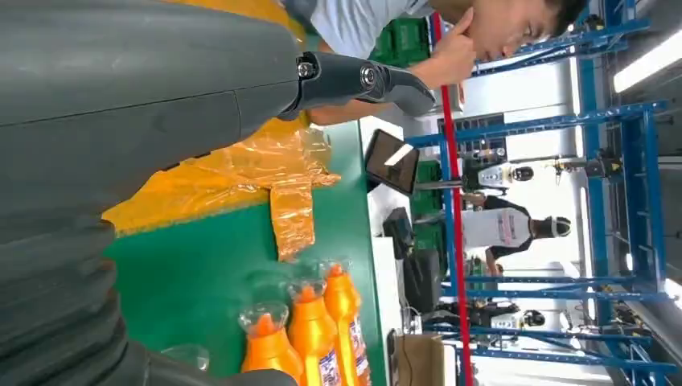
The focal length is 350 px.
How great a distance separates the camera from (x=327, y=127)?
703 mm

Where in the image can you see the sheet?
(242, 169)

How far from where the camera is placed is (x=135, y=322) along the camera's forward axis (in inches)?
12.18

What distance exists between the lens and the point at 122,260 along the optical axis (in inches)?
11.90
